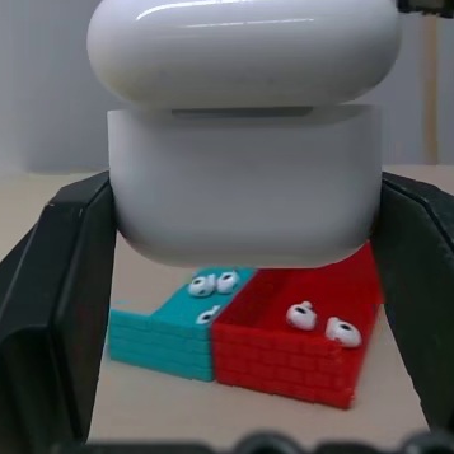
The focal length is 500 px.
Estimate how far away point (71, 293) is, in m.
0.065
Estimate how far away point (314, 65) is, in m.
0.075
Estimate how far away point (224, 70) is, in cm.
7.6
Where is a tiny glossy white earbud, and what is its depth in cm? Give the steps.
Pixel: (340, 330)
Opposite edges: (326, 324), (360, 341)
Apparent size = √((360 − 326)² + (341 − 324)²) = 38 px
Actual size ≈ 2.1 cm
Distance from the camera = focal length × actual size ÷ apparent size = 500 × 2.1 ÷ 38 = 27.6 cm
